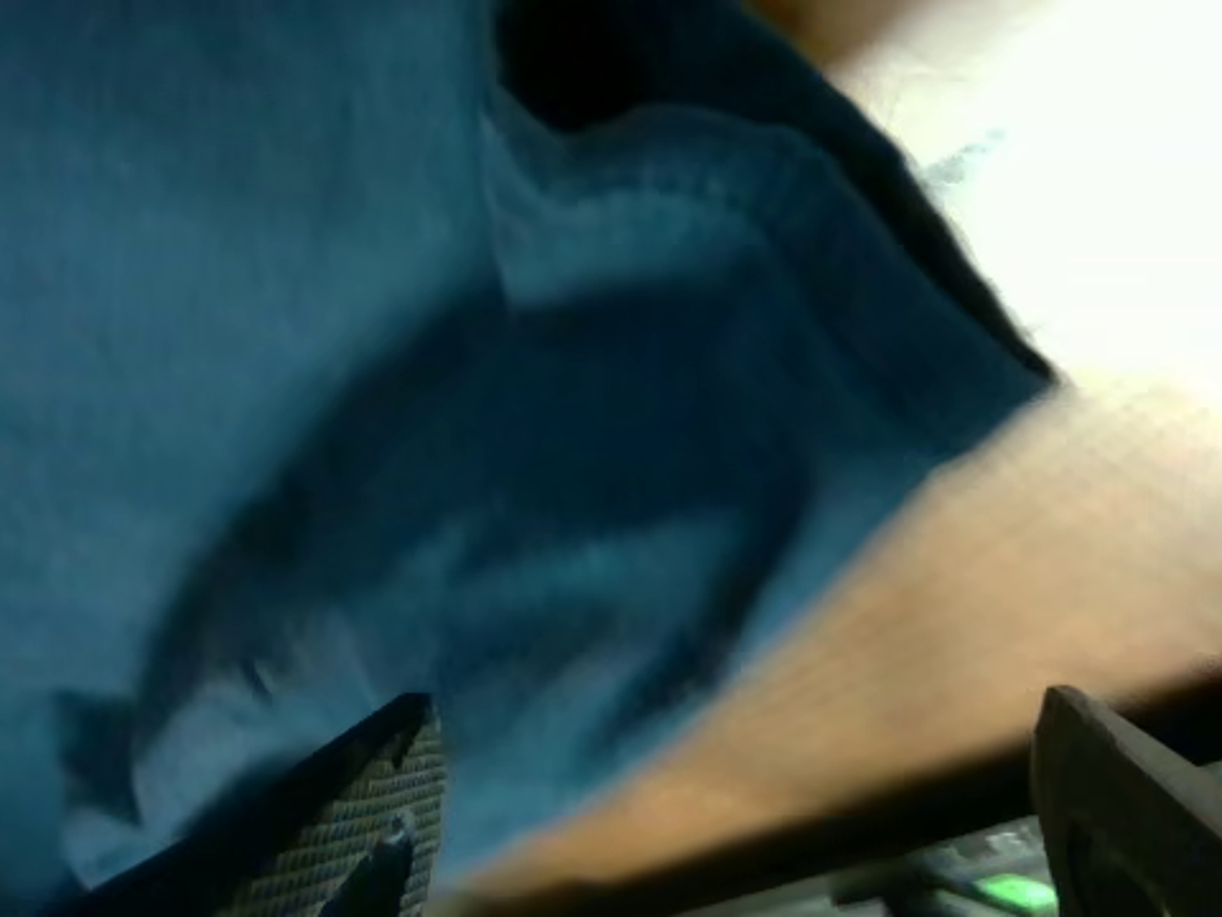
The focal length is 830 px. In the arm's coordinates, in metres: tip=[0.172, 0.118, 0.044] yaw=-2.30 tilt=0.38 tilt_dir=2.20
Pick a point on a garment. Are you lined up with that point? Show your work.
Garment: at (472, 342)
Going straight down, the gripper lands at: (764, 413)
Gap right in the picture ~ -0.046 m
Gap up in the picture ~ 0.014 m
Picture right, in the arm's axes = (cos(yaw), sin(yaw)) = (cos(-2.30), sin(-2.30)) = (-0.666, -0.746)
Picture up, in the arm's axes = (-sin(yaw), cos(yaw)) = (0.746, -0.666)
Move = gap right * picture right + gap up * picture up = -0.046 * (-0.666, -0.746) + 0.014 * (0.746, -0.666) = (0.041, 0.025) m
Target = tip + move = (0.172, 0.118) + (0.041, 0.025) = (0.213, 0.143) m
Distance to move = sqrt(0.041**2 + 0.025**2) = 0.048 m
Lined up (within 0.02 m)? 0.048 >= 0.02, so no
